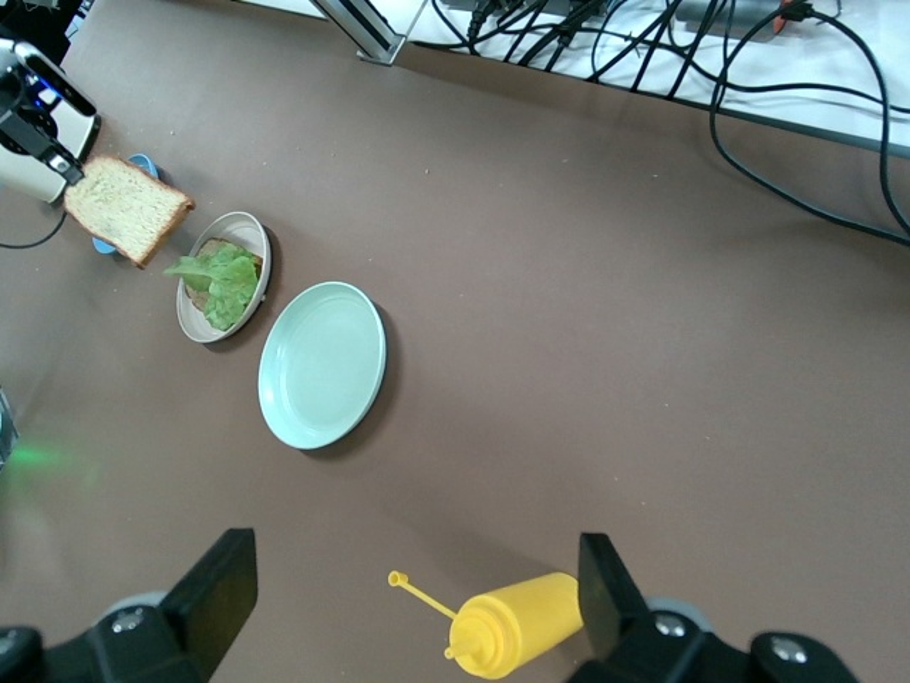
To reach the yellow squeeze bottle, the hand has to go right.
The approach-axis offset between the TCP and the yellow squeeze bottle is 15.8 cm.
